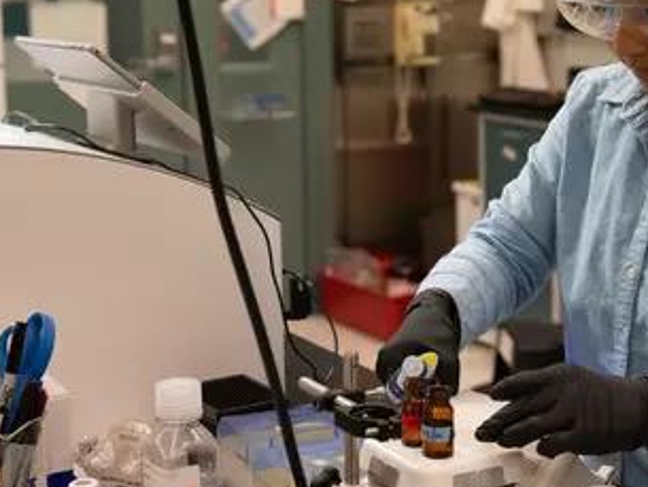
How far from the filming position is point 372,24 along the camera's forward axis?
540 centimetres

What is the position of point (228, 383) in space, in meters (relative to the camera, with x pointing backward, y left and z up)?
(-1.69, 0.12, -0.18)

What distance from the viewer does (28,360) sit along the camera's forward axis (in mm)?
1357

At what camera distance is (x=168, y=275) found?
1.70m

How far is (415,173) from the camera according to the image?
5544 mm

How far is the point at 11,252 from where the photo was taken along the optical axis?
5.25ft

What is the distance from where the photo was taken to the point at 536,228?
1855mm

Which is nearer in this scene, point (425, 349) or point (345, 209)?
point (425, 349)

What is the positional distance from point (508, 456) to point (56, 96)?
376 centimetres

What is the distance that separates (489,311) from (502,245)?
106 millimetres

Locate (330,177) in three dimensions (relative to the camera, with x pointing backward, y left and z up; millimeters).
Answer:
(-5378, -26, 267)

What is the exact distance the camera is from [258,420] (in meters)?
1.53

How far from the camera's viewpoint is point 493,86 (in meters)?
5.58

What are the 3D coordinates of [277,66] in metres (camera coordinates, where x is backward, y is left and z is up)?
(-5.21, 0.18, 0.69)

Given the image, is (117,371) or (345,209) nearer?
(117,371)

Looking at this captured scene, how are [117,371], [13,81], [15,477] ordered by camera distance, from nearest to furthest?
[15,477]
[117,371]
[13,81]

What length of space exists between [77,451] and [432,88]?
13.6ft

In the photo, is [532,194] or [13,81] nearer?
[532,194]

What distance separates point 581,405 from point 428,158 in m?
4.30

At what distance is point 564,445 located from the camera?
1.24m

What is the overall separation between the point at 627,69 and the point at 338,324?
3698mm

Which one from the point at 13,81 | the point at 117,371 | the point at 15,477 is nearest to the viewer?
the point at 15,477

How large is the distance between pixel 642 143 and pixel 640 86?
0.28ft
